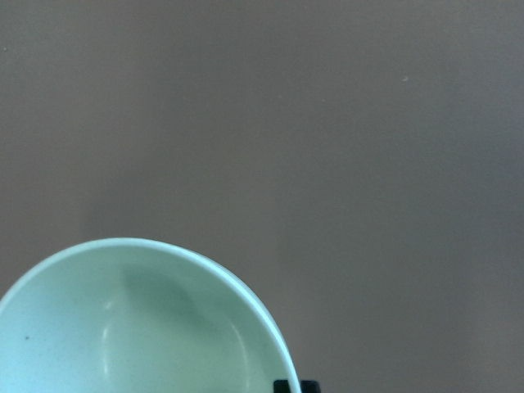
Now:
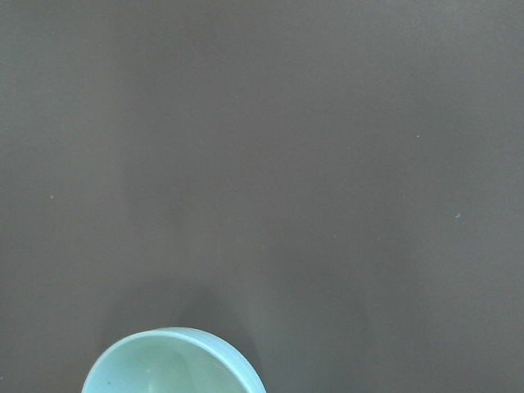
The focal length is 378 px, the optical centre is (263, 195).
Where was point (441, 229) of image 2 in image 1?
[391, 91]
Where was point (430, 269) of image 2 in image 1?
[374, 132]
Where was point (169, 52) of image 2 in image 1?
out of view
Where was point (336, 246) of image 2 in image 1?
[282, 105]
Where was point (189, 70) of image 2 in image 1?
out of view
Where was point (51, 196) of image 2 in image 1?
[5, 48]
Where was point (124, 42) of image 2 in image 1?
out of view
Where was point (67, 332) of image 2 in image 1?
[1, 187]
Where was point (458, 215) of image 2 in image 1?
[409, 77]
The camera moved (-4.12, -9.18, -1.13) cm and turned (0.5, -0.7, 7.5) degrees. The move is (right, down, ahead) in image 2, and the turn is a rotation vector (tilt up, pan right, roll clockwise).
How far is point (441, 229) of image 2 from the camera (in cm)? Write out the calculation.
Match in image 1: (391, 91)
Lens distortion: small
Without the rotation = (391, 91) rotated by (-0.5, 0.7, -7.5) degrees = (381, 78)
Shift in y = 78 - 229 = -151 px
Pixels from centre = 78 - 195 = -117 px
Depth = (focal length * move down - pixels from centre * move ahead) / shift = (378 * (-9.18) - (-117) * (-1.13)) / (-151) = (-3470.04 - 132.21) / (-151) = -3602.25 / (-151) = 23.9 cm
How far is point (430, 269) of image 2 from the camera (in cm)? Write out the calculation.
Match in image 1: (374, 132)
Lens distortion: small
Without the rotation = (374, 132) rotated by (-0.5, 0.7, -7.5) degrees = (370, 121)
Shift in y = 121 - 269 = -148 px
Pixels from centre = 121 - 195 = -74 px
Depth = (focal length * move down - pixels from centre * move ahead) / shift = (378 * (-9.18) - (-74) * (-1.13)) / (-148) = (-3470.04 - 83.62) / (-148) = -3553.66 / (-148) = 24.0 cm
